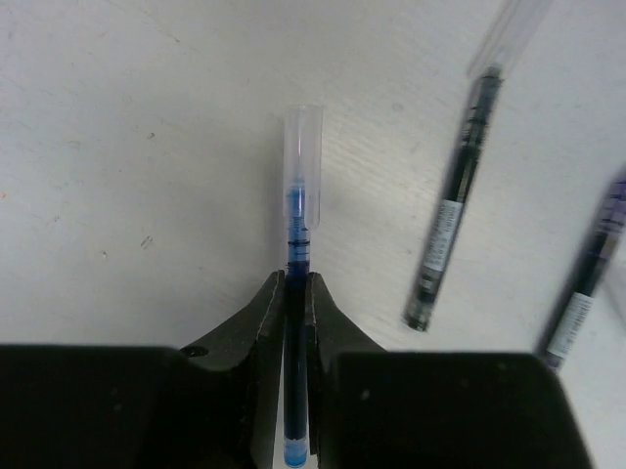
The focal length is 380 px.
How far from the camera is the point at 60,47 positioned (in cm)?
15.2

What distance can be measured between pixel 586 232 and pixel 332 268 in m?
0.117

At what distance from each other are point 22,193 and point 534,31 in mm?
226

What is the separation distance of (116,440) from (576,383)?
0.712ft

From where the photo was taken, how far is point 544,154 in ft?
0.548

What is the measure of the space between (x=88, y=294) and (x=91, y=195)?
0.044m

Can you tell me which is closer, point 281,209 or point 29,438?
point 29,438

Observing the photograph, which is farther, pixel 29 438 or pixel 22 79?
pixel 22 79

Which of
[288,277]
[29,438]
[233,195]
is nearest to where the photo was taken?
[29,438]

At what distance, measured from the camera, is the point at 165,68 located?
155mm

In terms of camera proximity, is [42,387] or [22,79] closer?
[42,387]

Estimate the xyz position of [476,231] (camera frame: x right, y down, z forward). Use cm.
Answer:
(7.3, -0.4, 17.1)

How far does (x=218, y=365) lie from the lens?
6.0 cm

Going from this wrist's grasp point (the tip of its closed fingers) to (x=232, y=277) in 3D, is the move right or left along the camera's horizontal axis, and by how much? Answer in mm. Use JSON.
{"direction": "left", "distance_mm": 29}

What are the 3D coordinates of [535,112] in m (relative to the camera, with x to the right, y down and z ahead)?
(0.096, -0.055, 0.164)

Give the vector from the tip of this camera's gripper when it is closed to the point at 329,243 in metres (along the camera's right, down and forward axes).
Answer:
(0.013, -0.015, 0.019)

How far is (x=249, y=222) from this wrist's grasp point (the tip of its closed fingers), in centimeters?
3.6

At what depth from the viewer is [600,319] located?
0.179 m

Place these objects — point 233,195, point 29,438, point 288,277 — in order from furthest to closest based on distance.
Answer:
point 233,195, point 288,277, point 29,438

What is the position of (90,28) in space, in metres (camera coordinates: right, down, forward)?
(-0.089, -0.085, 0.152)

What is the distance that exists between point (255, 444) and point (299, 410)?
0.063m

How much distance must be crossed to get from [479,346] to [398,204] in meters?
0.078

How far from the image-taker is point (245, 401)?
66 mm

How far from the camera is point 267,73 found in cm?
15.7

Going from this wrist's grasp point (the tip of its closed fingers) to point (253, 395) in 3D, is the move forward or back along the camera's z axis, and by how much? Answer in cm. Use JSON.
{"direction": "back", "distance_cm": 7.4}

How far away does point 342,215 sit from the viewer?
167 mm

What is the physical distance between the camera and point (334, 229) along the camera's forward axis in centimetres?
16.8
